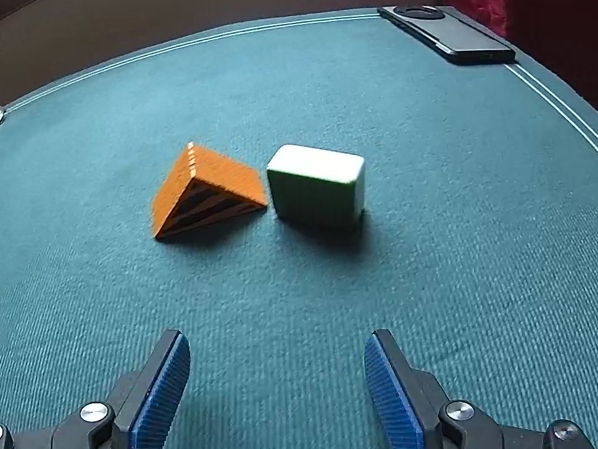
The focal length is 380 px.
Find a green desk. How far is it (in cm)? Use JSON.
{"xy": [524, 298], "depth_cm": 13.2}
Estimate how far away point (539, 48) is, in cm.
32.0
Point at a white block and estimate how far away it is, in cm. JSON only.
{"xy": [318, 187], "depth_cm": 15.6}
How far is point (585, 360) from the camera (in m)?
0.108
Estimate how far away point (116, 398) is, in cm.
8.2
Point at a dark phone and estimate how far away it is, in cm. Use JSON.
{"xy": [450, 36], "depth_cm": 29.7}
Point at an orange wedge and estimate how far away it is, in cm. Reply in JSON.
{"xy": [210, 193], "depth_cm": 17.1}
